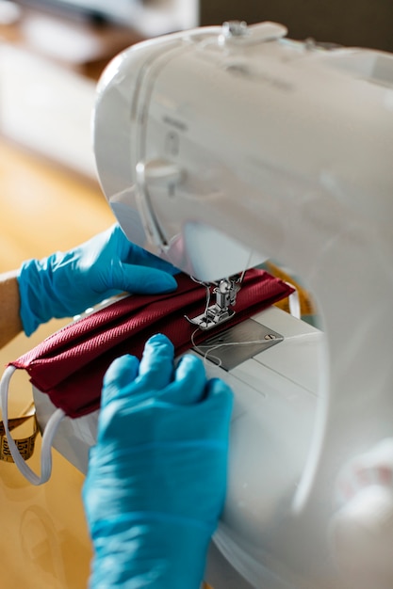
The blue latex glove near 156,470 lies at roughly 27 inches from the camera.
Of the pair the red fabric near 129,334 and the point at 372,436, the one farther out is the red fabric near 129,334.
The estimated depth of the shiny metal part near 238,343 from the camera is 31 inches.
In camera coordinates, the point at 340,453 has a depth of 26 inches.
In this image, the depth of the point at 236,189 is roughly 26 inches.
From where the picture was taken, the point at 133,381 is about 29 inches away.
